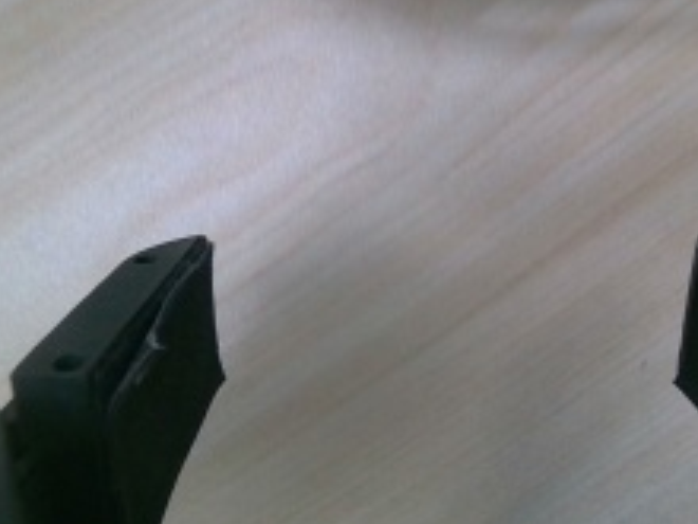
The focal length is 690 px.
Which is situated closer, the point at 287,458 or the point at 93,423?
the point at 93,423

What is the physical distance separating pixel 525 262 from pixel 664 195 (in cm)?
3.4

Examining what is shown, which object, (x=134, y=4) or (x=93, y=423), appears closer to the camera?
(x=93, y=423)

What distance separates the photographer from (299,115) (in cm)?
14.0

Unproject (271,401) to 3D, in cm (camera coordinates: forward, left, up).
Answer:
(14.2, 1.6, -2.8)

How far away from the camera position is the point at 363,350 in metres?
0.142

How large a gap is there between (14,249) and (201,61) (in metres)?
0.052

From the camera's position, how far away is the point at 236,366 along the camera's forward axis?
141mm

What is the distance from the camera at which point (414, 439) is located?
0.144 metres

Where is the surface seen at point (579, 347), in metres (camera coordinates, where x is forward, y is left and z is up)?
(0.144, -0.049, -0.018)

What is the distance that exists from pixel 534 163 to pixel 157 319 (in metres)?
0.090

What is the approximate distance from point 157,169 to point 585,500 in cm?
11.2

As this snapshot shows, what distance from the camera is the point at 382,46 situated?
140mm

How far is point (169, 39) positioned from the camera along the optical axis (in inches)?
5.45

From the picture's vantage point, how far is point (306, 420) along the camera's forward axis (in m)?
0.142

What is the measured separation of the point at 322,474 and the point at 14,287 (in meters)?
0.072

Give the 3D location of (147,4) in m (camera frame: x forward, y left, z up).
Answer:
(0.138, 0.040, 0.052)

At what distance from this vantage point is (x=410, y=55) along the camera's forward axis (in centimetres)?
14.1

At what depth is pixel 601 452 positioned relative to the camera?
145 mm

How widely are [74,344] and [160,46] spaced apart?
8.4cm
